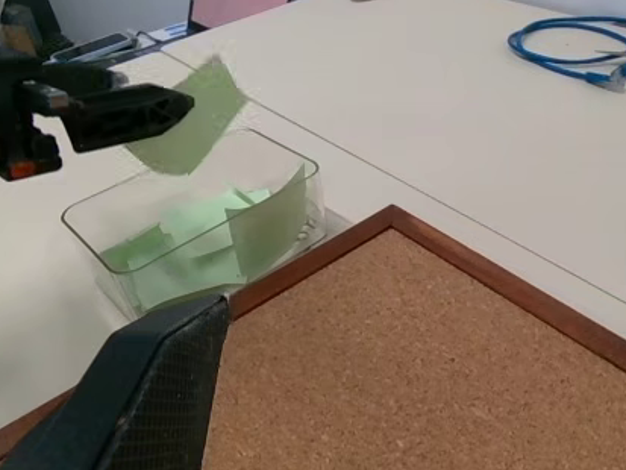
The estimated depth of pixel x=20, y=150 from the camera is 31.7 cm.
The photo places pixel x=561, y=58 at a depth of 62.3 cm.
Judging by eye, pixel x=220, y=272 is 38.4 cm from the camera.
The camera sees pixel x=550, y=302 at a depth of 32.3 cm.
From the viewpoint of this photo, pixel x=406, y=244 is 38.4 cm away.
The camera depth at pixel x=485, y=360 is 29.9 cm.
As the crow flies, pixel x=561, y=58 to pixel x=605, y=47 is 5.7 cm.
